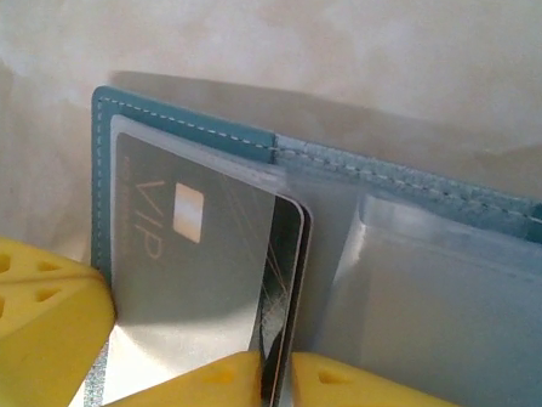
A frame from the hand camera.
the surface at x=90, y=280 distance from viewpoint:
12.3 cm
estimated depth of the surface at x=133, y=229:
12.1 cm
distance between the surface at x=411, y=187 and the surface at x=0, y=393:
9.2 cm
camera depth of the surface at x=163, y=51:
11.3 cm
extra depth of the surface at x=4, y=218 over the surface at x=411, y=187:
7.6 cm
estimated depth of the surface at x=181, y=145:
10.6 cm
